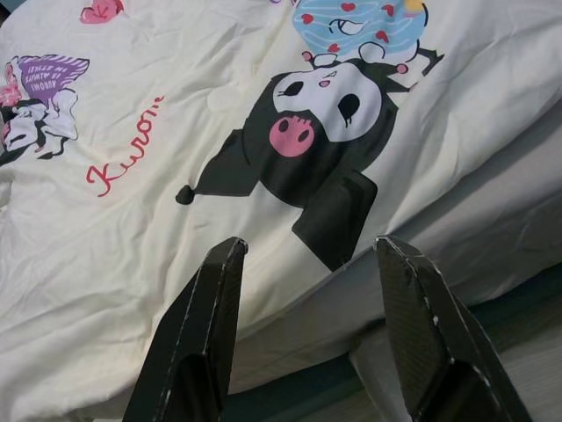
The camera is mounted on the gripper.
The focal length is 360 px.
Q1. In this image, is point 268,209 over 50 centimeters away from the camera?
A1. no

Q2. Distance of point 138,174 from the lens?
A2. around 36.3 centimeters

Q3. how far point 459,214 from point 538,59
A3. around 14.0 centimeters

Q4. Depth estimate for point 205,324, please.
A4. around 7.2 centimeters

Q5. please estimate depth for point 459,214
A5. around 28.8 centimeters

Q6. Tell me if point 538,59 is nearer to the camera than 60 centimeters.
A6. yes

